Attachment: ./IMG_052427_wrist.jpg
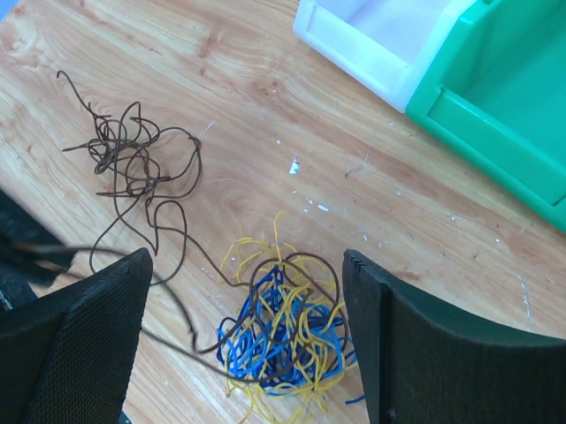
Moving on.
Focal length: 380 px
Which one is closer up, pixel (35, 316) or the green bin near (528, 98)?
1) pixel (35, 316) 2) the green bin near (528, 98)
1)
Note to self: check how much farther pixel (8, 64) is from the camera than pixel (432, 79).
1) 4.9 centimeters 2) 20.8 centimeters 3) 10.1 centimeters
2)
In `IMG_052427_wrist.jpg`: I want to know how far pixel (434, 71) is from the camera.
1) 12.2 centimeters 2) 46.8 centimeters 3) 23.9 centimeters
3)
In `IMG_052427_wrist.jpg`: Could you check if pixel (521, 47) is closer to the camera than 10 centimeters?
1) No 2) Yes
1)
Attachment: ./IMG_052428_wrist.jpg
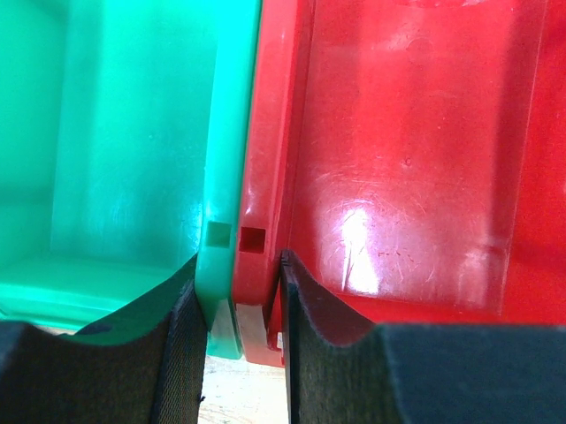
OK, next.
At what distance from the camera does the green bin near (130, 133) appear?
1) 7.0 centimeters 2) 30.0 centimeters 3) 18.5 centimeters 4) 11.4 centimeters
3)
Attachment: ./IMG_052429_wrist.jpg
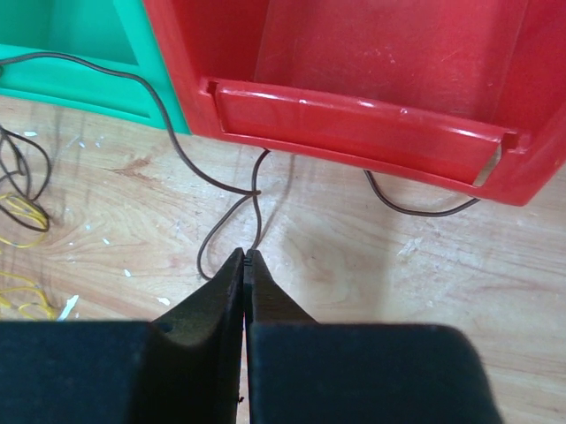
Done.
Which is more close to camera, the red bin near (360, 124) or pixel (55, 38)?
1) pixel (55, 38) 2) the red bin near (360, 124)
2)
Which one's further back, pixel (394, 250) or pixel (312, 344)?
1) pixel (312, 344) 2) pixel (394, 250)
2)
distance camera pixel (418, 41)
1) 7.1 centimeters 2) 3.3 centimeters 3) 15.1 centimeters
3)
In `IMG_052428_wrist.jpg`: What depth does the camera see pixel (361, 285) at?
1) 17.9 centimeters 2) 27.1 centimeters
1)
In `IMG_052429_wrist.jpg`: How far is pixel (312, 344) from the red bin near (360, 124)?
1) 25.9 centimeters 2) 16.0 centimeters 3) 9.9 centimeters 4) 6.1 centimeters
3)
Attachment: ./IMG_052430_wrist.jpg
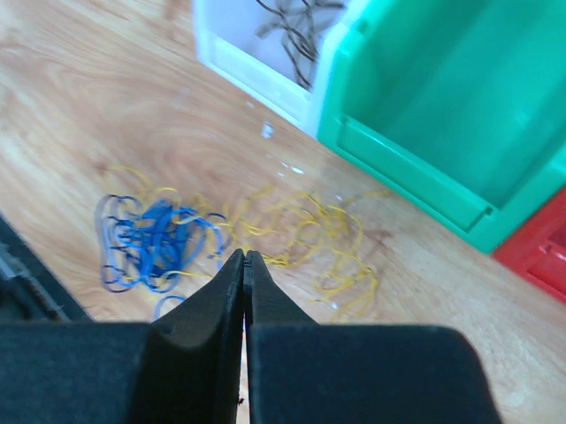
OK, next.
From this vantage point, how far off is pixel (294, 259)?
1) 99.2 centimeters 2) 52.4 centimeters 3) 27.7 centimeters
3)
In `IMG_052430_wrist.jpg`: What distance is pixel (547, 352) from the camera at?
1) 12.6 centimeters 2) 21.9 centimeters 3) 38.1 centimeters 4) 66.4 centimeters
2)
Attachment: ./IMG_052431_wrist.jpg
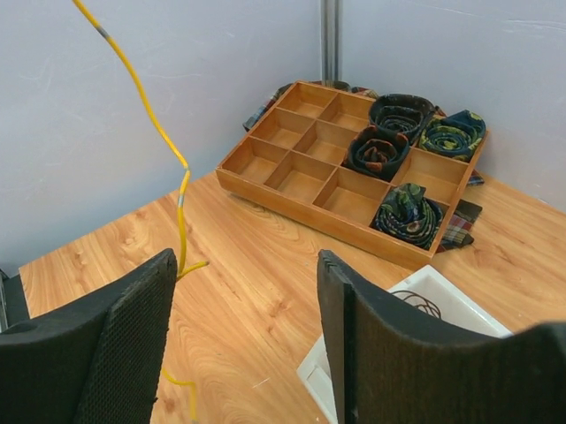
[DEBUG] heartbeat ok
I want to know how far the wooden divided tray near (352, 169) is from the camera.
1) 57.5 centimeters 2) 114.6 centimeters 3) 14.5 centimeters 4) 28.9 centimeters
1)
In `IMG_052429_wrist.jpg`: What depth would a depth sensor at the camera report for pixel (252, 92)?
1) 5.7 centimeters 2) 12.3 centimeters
2)
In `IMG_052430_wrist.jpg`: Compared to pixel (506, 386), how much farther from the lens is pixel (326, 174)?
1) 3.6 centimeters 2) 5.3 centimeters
2)
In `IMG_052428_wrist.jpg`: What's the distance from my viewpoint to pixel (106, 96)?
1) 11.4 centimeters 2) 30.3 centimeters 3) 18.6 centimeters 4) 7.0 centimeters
3)
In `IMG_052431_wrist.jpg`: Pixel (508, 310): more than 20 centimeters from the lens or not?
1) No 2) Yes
2)
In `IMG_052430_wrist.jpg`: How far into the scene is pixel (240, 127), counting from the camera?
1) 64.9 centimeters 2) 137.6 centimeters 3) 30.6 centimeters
3)
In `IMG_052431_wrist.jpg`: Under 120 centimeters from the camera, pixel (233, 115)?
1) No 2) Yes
2)
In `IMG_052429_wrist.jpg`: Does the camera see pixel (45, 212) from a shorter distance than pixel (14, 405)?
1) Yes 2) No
2)
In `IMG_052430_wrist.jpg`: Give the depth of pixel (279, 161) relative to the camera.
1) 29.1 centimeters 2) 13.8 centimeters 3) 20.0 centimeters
1)
